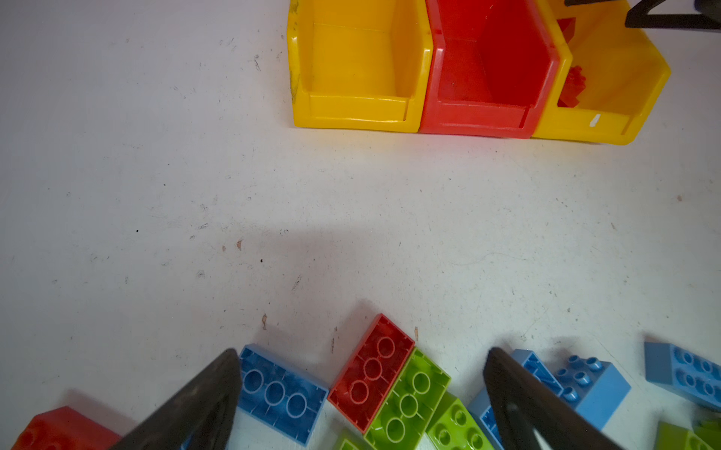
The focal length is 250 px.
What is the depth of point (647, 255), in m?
0.264
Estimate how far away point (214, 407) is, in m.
0.082
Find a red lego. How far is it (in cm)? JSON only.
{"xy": [369, 374], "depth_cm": 18.0}
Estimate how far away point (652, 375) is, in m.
0.217
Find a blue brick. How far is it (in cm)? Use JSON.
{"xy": [597, 388], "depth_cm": 18.3}
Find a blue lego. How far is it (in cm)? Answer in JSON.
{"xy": [281, 397], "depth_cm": 16.6}
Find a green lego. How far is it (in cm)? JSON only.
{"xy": [399, 424], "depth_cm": 17.3}
